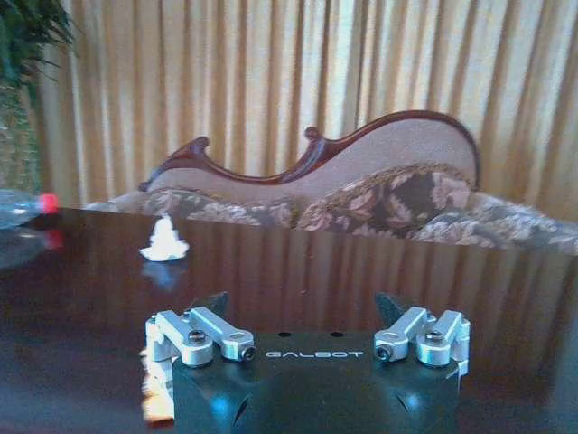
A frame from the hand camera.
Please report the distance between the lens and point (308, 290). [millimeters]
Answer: 391 mm or so.
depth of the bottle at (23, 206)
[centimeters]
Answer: Somewhere near 55 cm.
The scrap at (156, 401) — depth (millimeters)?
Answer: Depth: 239 mm.
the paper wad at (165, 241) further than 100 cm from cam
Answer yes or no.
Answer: no
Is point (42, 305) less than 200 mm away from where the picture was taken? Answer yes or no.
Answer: no
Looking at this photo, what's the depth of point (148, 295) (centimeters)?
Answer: Roughly 37 cm from the viewpoint.
